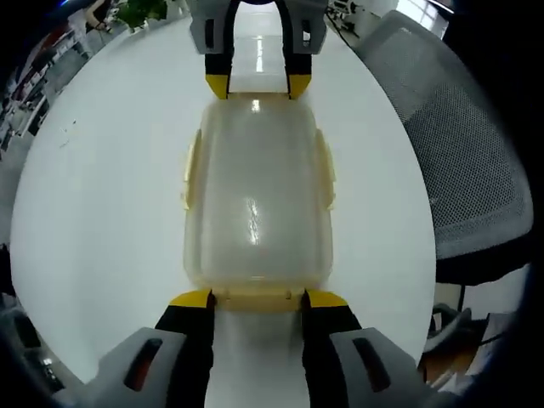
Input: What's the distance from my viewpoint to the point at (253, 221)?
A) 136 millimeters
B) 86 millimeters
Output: A
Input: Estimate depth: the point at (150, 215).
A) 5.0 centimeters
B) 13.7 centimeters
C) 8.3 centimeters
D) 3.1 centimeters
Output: B
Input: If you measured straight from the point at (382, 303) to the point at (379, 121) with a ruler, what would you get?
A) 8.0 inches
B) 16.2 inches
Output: A
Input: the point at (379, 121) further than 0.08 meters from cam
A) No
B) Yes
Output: B
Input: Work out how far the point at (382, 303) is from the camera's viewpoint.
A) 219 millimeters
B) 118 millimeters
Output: B
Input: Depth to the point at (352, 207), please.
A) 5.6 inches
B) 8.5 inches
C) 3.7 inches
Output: A
